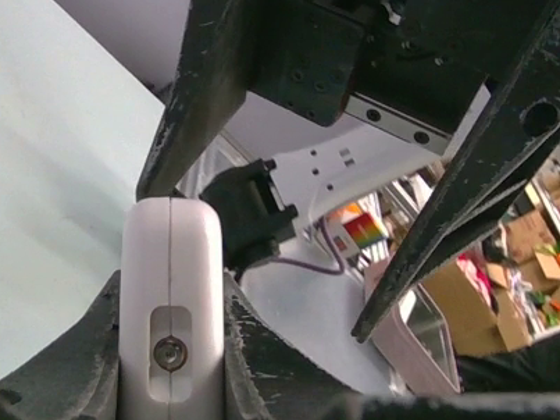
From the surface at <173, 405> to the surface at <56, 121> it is 53.9 cm.
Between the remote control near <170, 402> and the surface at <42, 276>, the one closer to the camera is the remote control near <170, 402>.
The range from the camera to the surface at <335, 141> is 54.1 cm.
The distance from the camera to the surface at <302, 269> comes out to 88.1 cm.
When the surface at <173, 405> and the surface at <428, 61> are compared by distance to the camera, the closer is the surface at <173, 405>.
